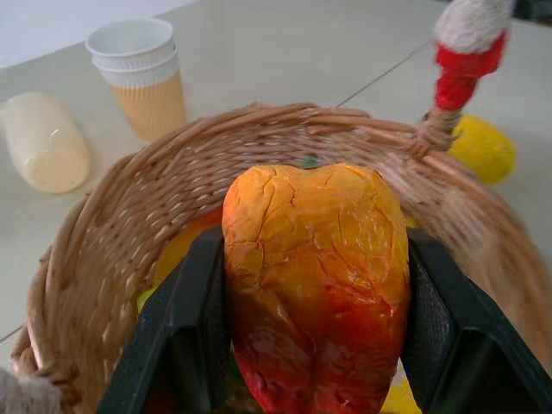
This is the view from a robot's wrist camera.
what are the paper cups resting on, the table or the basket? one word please table
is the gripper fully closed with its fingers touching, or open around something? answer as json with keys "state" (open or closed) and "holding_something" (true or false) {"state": "open", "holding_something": true}
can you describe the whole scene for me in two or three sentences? a dark gripper is holding a shiny orange and red fruit-like object over a woven wicker basket with some colorful items inside. the basket sits on a pale table, and its handle has red and white wrapping. behind it are some stacked paper cups, a cream-colored bottle-like object lying down and a yellow object partly hidden by the basket.
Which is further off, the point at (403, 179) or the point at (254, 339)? point at (403, 179)
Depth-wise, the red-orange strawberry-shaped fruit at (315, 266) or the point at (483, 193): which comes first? red-orange strawberry-shaped fruit at (315, 266)
